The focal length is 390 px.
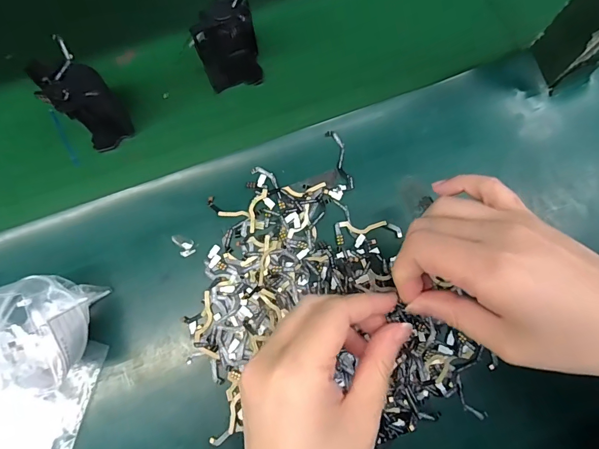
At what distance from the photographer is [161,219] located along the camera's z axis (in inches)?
12.25

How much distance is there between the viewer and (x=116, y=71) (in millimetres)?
345

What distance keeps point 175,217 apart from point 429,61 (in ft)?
0.927

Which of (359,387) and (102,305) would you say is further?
(102,305)

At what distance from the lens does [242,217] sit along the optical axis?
312 millimetres

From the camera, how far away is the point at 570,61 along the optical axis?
300mm

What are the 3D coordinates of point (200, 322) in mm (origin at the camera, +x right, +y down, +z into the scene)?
(-75, 74, 297)

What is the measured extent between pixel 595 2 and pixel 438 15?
135 mm

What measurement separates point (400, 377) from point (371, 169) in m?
0.164

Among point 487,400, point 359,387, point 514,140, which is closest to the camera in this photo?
point 359,387

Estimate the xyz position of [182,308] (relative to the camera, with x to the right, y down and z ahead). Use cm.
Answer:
(-9.0, 6.4, 30.0)

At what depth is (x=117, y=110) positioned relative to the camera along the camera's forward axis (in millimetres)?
314

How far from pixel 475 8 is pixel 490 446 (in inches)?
14.70

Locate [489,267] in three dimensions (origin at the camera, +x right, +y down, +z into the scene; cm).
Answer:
(8.8, 1.9, 17.6)

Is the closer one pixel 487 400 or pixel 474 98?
pixel 487 400

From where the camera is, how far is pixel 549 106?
333mm

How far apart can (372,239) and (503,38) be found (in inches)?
9.25

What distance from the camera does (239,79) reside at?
13.46 inches

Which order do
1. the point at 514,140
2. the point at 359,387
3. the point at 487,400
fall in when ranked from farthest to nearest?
the point at 514,140, the point at 487,400, the point at 359,387

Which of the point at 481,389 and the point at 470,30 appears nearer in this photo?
the point at 481,389

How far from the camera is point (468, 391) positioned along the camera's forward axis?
11.41 inches

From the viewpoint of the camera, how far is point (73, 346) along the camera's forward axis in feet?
0.842

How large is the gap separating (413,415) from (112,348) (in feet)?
0.747
